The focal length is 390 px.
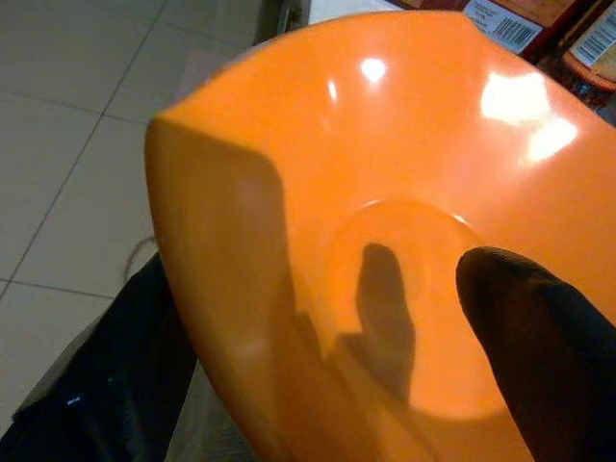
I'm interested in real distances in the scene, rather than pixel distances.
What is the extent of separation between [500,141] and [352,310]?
97 mm

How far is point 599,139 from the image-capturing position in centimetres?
15.4

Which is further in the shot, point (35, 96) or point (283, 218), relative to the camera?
point (35, 96)

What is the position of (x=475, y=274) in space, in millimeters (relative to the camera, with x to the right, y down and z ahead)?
(40, 11, 96)

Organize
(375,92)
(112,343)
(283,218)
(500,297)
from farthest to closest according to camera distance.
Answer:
(375,92) → (283,218) → (500,297) → (112,343)

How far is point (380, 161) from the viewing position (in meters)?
0.150

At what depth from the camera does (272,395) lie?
0.210 ft

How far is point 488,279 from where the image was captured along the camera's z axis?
0.296ft

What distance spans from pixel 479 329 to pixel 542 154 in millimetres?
101

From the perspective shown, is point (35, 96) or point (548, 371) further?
point (35, 96)

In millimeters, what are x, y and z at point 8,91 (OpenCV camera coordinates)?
(-771, -350, 983)

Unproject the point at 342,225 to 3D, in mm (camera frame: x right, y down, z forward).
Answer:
(10, -1, 136)

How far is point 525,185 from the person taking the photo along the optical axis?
6.32 inches

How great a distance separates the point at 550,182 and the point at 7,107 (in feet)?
3.958

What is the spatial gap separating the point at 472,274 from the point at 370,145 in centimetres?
6.8

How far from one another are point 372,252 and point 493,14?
253 mm

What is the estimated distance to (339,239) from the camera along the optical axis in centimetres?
13.3

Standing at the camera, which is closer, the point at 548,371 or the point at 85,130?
the point at 548,371

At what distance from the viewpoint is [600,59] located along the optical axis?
26.9 centimetres

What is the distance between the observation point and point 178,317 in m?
0.069

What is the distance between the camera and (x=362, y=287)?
5.02 inches

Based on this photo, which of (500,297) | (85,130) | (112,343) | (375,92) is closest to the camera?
(112,343)
